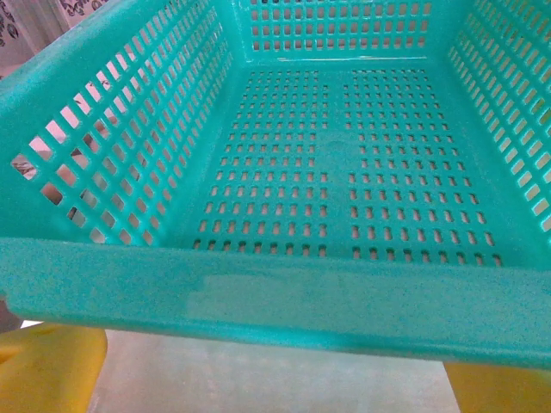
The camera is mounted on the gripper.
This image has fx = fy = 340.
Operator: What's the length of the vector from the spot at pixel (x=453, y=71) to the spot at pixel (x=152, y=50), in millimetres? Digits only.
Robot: 247
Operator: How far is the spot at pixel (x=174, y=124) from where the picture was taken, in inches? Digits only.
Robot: 8.9
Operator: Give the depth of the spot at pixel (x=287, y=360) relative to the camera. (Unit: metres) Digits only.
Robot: 0.153
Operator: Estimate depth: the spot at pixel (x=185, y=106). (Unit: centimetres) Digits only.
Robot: 24.2
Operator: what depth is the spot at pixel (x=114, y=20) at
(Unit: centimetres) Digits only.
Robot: 18.2
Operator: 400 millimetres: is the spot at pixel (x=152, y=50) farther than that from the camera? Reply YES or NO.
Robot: NO
